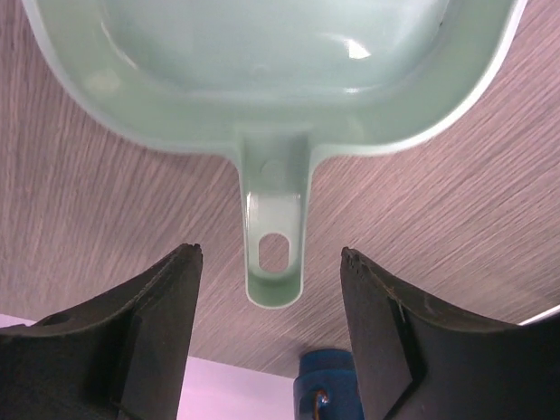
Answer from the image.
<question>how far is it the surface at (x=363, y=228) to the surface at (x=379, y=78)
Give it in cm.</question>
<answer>approximately 9.2 cm</answer>
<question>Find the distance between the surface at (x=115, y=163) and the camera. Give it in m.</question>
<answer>approximately 0.164 m</answer>
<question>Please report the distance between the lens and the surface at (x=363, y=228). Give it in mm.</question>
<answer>approximately 199 mm</answer>
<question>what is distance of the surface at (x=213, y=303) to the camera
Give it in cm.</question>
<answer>approximately 25.2 cm</answer>
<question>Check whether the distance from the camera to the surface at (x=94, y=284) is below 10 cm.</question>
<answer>no</answer>
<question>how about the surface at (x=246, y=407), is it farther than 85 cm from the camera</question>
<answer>no</answer>
